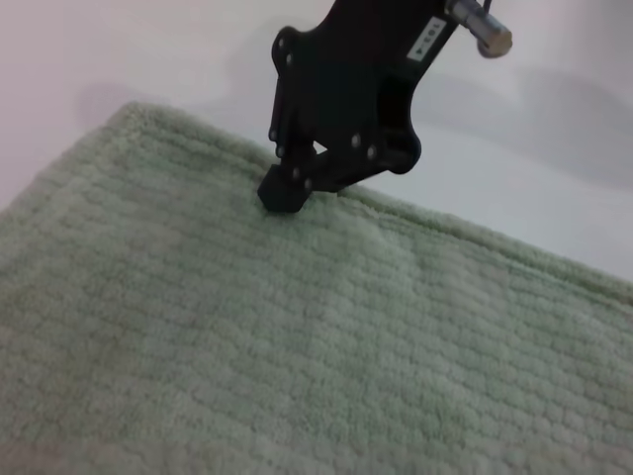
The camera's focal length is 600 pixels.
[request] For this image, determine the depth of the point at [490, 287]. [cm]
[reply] 28.4 centimeters
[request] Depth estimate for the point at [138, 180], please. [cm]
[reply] 29.2 centimeters
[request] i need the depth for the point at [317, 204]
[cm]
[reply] 30.2 centimeters
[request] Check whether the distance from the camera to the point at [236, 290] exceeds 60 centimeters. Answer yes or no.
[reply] no
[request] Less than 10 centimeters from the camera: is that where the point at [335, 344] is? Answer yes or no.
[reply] no
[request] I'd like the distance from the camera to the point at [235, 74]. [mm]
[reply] 379 millimeters
